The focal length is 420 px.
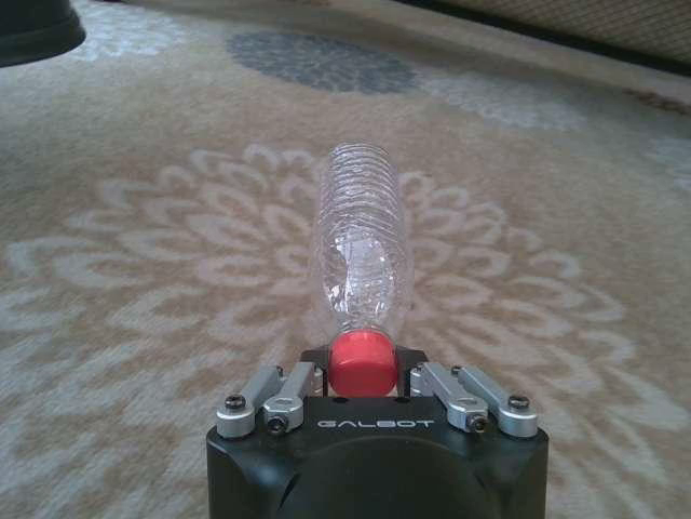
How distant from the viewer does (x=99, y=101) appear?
0.48m

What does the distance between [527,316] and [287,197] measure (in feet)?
0.74

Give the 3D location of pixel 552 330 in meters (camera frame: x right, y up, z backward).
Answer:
(0.156, -0.050, -0.310)

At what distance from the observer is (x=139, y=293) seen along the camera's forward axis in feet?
0.88

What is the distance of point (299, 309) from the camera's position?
0.28 metres

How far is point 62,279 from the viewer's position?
0.874 feet

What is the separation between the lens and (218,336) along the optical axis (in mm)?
253

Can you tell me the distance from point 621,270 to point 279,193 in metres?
0.33

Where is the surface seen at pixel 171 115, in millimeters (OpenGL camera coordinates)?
(-195, 170, -487)

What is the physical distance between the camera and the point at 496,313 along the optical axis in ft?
1.03

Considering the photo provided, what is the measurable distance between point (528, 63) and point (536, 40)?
519mm

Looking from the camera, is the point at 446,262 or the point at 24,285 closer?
the point at 24,285

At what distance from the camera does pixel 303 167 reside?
0.44m

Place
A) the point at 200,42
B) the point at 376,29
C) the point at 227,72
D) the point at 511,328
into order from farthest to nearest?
1. the point at 376,29
2. the point at 200,42
3. the point at 227,72
4. the point at 511,328

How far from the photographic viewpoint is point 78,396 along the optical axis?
20.9 centimetres

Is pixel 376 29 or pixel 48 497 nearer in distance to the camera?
pixel 48 497

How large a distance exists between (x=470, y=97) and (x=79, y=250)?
0.69 metres
